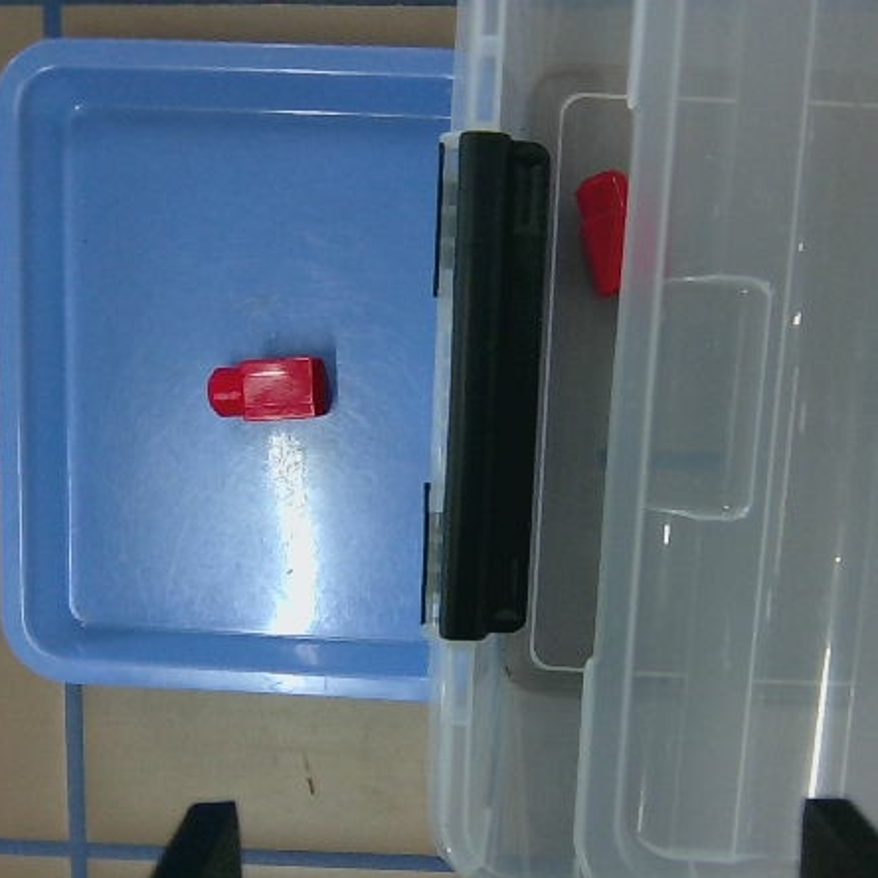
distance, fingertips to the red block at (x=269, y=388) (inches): 13.5
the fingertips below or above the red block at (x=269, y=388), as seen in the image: below
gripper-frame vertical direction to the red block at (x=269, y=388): up
